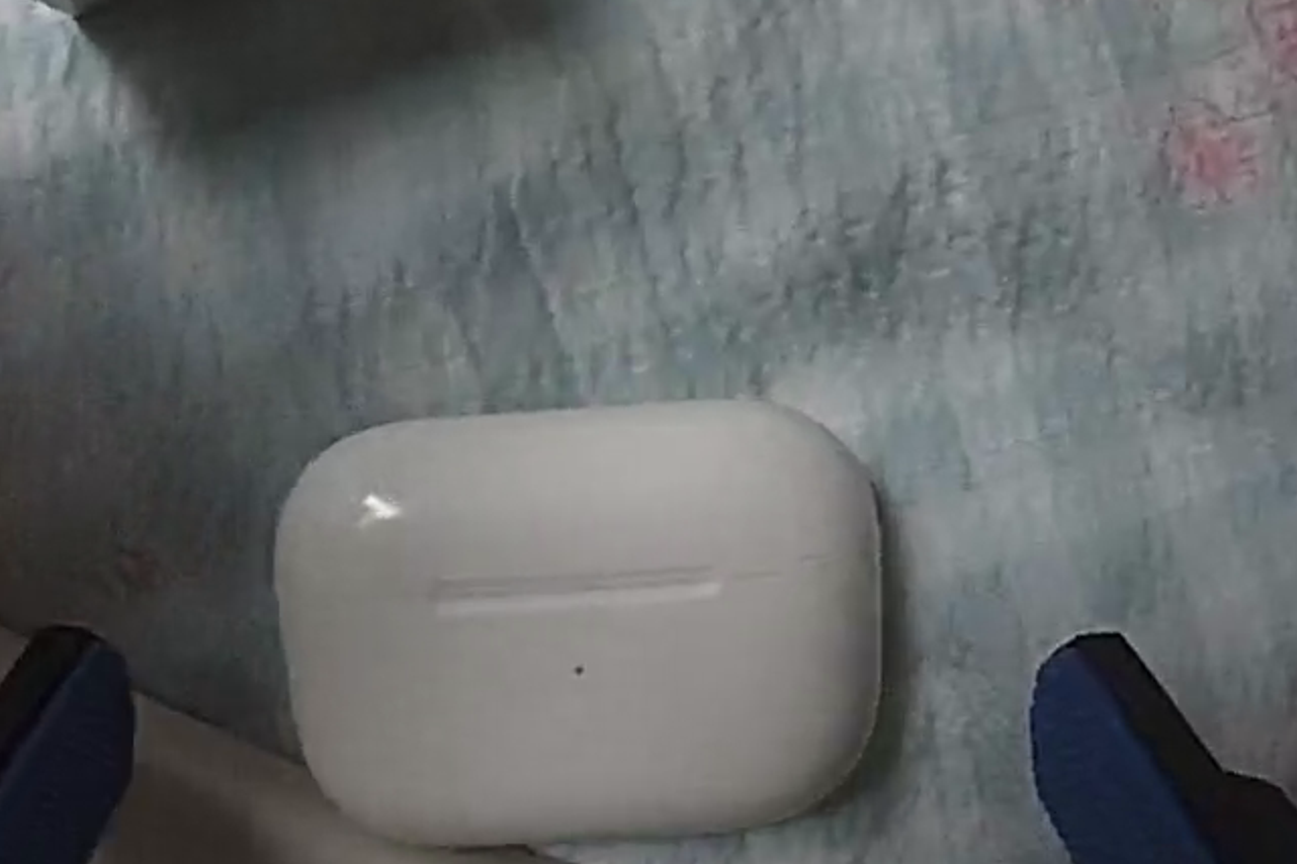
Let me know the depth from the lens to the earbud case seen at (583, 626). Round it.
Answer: 12 centimetres
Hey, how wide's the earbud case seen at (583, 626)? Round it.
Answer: 6 centimetres
